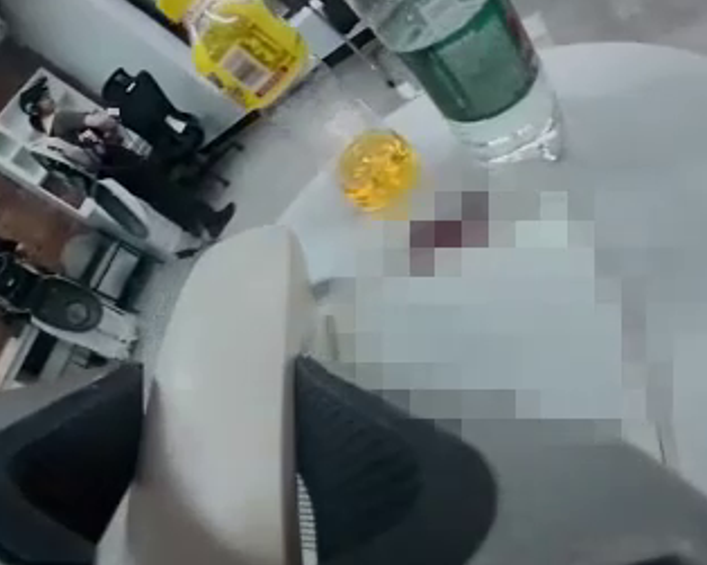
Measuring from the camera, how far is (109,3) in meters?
1.56

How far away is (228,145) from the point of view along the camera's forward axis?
2.81 metres

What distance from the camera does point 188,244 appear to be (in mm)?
2373

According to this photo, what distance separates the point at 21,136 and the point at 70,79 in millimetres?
1037

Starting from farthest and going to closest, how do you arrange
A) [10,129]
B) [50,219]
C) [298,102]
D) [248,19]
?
[50,219]
[10,129]
[298,102]
[248,19]

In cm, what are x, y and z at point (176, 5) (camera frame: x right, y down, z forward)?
(-9.4, -16.7, 14.0)

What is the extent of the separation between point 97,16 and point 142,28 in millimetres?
412

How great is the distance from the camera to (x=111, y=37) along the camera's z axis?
70.55 inches

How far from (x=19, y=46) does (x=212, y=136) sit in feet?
7.82

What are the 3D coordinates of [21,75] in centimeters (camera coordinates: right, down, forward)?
(-306.1, -191.8, 174.9)

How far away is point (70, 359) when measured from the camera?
90.22 inches

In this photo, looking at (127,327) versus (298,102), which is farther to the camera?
(127,327)

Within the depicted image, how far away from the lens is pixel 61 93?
1.95 meters

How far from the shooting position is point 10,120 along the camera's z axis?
1591 mm

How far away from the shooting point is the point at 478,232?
0.715 ft

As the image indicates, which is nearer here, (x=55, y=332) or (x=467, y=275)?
(x=467, y=275)

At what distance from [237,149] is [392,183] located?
8.805 ft

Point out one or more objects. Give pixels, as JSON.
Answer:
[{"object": "handset", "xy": [215, 442]}]
